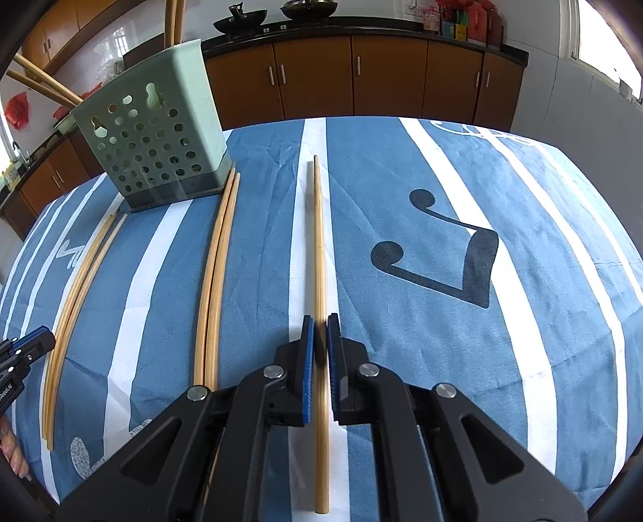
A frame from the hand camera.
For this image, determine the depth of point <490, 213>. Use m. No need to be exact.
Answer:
0.17 m from the camera.
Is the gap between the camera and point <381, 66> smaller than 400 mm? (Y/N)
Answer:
N
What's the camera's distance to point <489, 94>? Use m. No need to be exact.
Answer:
About 0.98 m from the camera.
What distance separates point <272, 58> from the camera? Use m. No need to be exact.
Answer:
Looks like 0.87 m.
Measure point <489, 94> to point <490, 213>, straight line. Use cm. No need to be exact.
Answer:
~153 cm
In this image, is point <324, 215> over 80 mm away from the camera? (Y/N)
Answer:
Y
